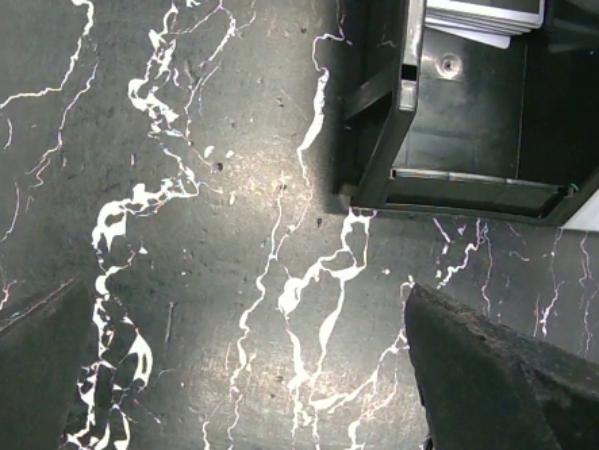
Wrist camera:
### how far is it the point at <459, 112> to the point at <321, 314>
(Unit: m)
I'd say 0.142 metres.

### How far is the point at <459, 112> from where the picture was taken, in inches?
It's about 12.5 inches away.

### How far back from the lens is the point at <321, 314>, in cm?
The camera is 30.2 centimetres from the point at <321, 314>.

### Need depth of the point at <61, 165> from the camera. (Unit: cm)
Somewhere near 27.2 centimetres.

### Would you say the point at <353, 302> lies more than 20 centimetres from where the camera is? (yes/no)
yes

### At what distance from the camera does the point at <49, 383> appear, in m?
0.115 metres.

